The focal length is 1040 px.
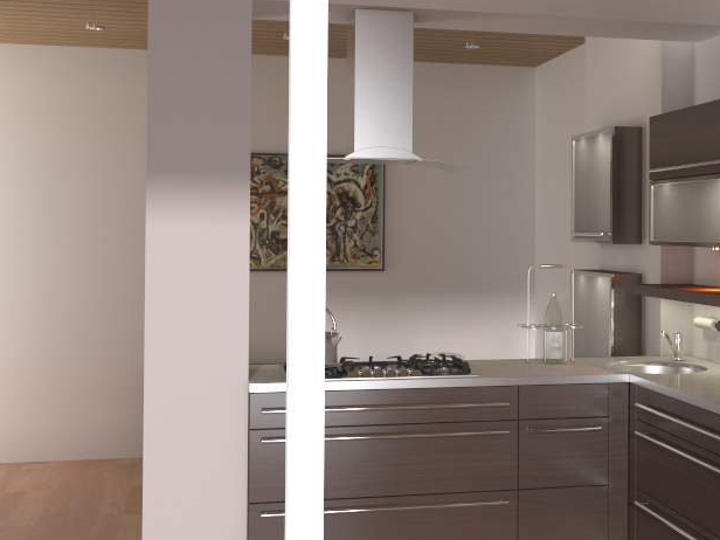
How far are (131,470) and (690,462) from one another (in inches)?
155

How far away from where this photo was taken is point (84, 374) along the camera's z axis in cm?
698

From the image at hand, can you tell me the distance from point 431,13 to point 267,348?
3.38m

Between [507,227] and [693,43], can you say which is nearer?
[693,43]

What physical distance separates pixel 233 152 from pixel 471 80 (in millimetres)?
3502

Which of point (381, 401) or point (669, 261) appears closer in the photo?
point (381, 401)

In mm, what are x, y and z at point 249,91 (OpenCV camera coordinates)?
(-440, -713, 4159)

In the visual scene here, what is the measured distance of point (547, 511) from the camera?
4324 mm

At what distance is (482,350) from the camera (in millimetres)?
7376

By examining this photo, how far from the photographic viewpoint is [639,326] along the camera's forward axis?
205 inches

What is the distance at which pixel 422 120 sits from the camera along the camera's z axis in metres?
7.25

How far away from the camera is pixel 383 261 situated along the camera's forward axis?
23.7 feet

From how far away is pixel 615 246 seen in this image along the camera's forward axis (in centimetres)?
554

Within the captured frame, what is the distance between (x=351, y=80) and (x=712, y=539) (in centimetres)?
231

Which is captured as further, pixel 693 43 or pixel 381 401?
pixel 693 43

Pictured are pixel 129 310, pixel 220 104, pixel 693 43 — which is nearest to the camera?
pixel 220 104

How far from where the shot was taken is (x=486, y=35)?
20.3 feet

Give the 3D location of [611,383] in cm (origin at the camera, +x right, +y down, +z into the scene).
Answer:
(107, 48, 435)

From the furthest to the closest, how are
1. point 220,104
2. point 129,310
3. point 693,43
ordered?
point 129,310, point 693,43, point 220,104

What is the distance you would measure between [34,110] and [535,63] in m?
3.39

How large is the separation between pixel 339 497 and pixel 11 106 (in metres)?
3.95

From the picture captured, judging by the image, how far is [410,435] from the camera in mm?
4193

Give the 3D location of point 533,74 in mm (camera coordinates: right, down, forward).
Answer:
(1251, -1413, 7356)
